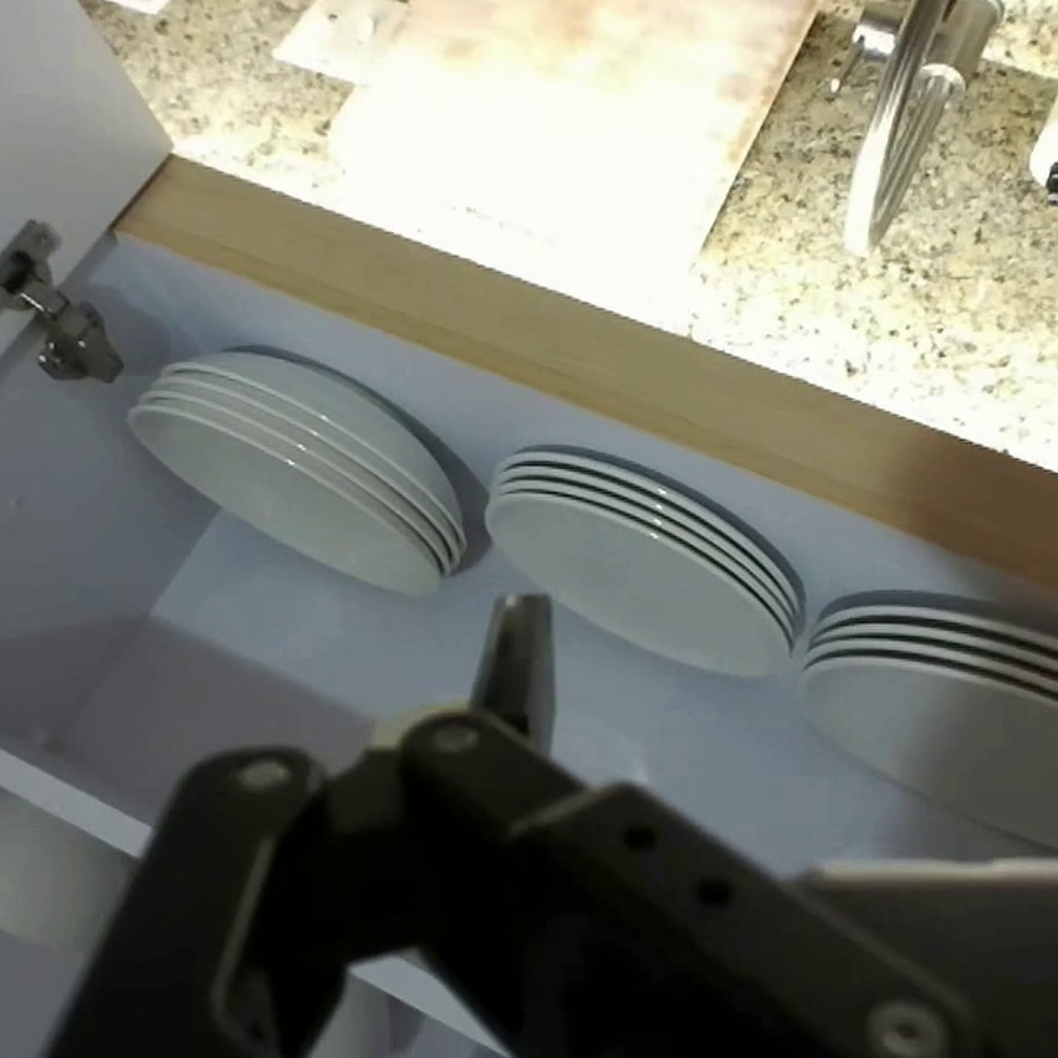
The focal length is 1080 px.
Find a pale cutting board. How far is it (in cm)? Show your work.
Pixel: (553, 119)
Edge pixels: (329, 144), (748, 144)
Size in the image = 748 − 329 = 419 px
Real size ≈ 38.6 cm
Distance = focal length × real size / size in the image = 1080 × 38.6 / 419 = 99.5 cm
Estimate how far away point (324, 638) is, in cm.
84.0
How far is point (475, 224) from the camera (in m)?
0.988
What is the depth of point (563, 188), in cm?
96.6
